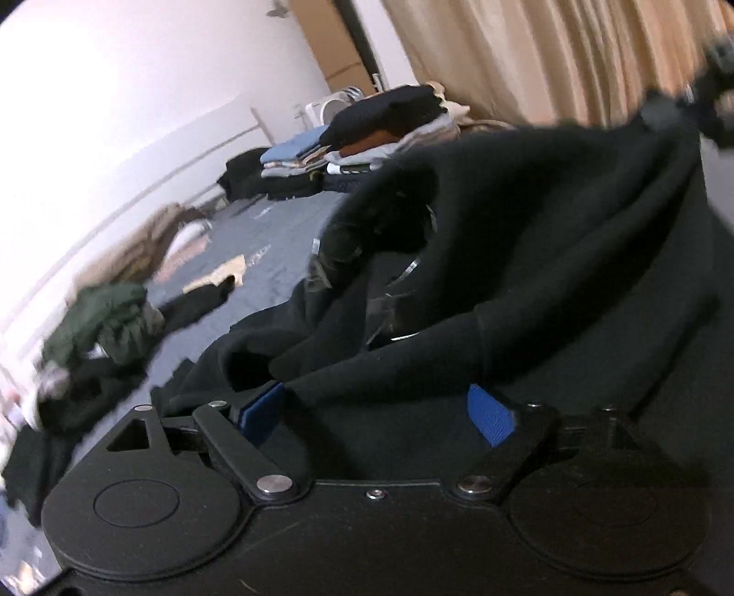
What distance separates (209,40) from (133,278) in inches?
51.42

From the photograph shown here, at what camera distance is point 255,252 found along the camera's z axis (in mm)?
735

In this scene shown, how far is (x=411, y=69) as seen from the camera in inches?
54.52

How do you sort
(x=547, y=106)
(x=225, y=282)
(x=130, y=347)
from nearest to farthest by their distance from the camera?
(x=130, y=347), (x=225, y=282), (x=547, y=106)

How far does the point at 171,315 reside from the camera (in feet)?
2.06

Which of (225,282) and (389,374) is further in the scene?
(225,282)

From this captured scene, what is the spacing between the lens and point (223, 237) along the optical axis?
1000 millimetres

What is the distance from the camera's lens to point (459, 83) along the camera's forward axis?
49.44 inches

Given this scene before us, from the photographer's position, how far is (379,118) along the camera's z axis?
0.67m

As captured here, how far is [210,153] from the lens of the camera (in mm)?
1388

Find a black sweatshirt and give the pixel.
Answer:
(550, 274)

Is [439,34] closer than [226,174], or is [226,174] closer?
[439,34]

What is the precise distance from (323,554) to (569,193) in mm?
166

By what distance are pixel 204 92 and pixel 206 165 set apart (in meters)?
0.41

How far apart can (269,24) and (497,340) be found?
2164 mm

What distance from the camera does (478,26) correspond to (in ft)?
3.19

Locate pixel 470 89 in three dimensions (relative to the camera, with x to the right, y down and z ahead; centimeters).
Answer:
(40.3, -92.4, 123.8)

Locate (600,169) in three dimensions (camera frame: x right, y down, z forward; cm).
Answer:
(11.2, -6.7, 13.6)
